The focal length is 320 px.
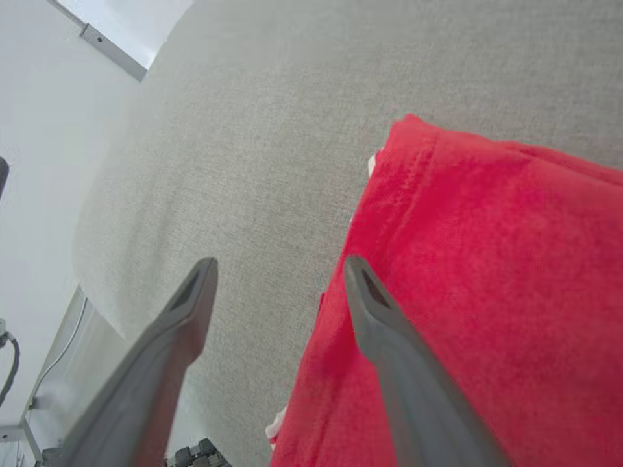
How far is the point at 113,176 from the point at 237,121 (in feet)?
0.90

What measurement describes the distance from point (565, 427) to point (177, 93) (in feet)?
1.48

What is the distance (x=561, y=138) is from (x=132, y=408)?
0.564 feet

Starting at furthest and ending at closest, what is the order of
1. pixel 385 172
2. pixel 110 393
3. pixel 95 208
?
pixel 95 208 → pixel 385 172 → pixel 110 393

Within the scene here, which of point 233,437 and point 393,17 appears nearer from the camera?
point 233,437

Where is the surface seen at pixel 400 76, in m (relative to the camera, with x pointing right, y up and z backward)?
(0.051, 0.091, -0.193)

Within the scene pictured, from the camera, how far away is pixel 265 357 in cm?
18.7

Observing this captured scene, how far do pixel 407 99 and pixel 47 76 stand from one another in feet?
4.13

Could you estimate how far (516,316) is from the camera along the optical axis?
114 mm

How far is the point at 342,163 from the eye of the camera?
0.20 meters

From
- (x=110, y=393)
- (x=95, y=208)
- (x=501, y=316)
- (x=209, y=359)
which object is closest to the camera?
(x=110, y=393)

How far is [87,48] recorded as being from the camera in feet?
3.42

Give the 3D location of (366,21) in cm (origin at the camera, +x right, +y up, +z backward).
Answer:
(3.8, 14.5, -22.9)

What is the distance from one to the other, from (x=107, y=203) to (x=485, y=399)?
47.2 centimetres

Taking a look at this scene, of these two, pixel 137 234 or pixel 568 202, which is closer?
pixel 568 202

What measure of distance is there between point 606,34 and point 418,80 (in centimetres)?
7.9

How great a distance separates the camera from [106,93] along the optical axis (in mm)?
1066

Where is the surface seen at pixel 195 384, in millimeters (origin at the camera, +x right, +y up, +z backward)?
(-82, -107, -213)

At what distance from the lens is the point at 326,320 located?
0.14 metres

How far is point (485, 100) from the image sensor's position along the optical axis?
0.16 m

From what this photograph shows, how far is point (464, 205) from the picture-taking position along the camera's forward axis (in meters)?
0.13

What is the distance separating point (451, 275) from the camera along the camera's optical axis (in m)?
0.13

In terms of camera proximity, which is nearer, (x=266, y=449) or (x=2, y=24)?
(x=266, y=449)
